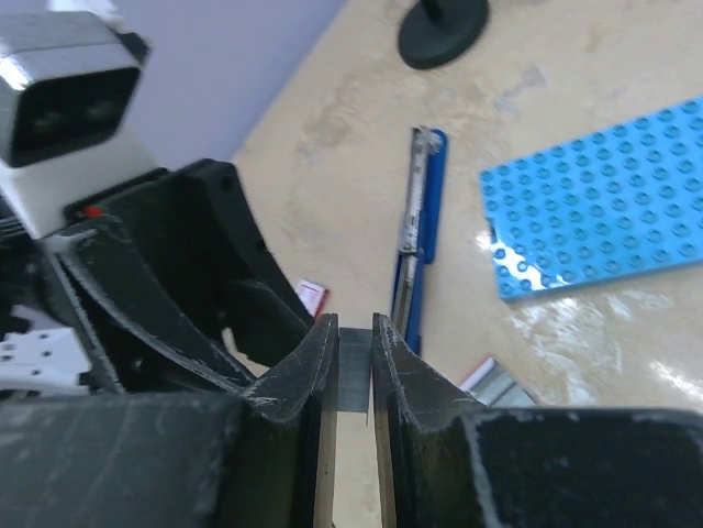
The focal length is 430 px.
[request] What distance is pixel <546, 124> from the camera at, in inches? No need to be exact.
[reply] 16in
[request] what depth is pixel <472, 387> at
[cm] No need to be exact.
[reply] 36cm
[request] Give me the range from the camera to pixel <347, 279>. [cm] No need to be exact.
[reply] 48cm
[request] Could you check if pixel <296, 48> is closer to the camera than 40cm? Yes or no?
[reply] no
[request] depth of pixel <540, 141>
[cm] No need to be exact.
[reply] 41cm
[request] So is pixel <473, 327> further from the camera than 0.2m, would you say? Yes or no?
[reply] yes
